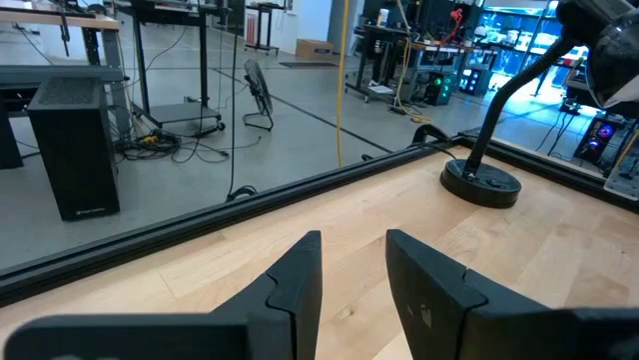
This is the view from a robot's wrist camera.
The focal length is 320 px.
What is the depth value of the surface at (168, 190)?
about 190.9 centimetres
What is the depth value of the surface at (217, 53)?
about 469.0 centimetres
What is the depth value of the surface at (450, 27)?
about 469.8 centimetres
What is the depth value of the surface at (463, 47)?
about 476.1 centimetres
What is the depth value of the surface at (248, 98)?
about 373.5 centimetres
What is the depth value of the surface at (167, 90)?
about 337.5 centimetres
